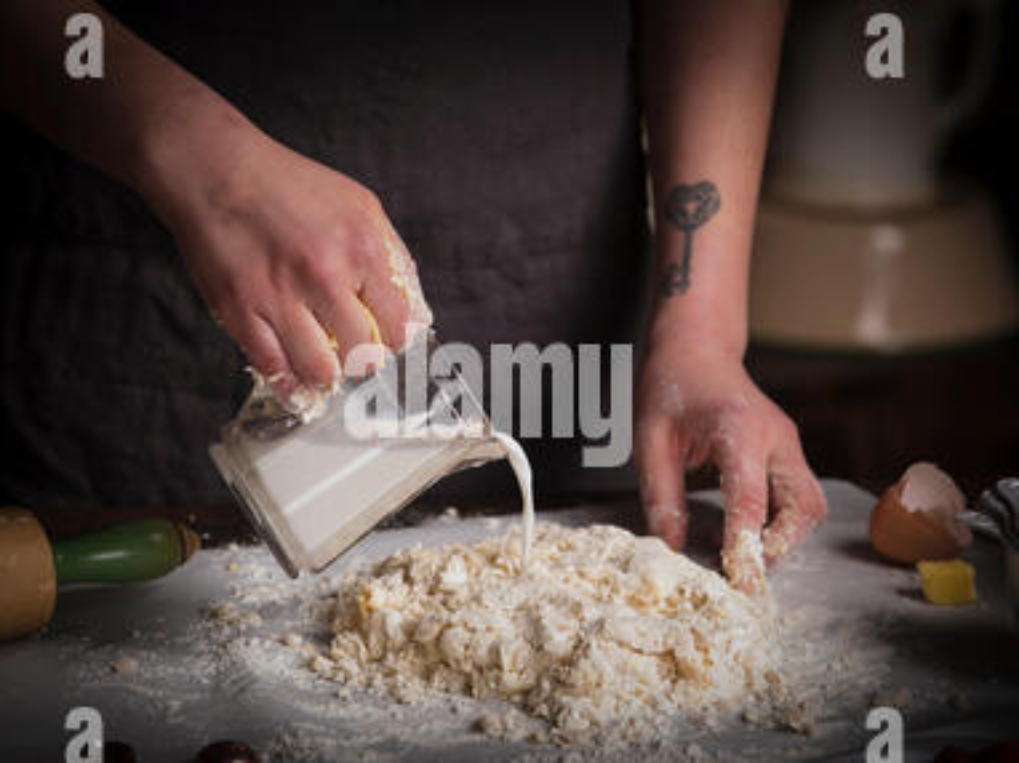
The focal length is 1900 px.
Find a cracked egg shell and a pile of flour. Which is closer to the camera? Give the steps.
Cracked egg shell: at (918, 518), depth ≈ 98.1 cm
Pile of flour: at (566, 636), depth ≈ 84.7 cm
Compare the depths: 84.7 < 98.1
Closer: pile of flour
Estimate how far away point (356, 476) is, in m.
0.856
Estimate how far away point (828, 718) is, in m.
0.836
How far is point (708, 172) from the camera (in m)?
1.074
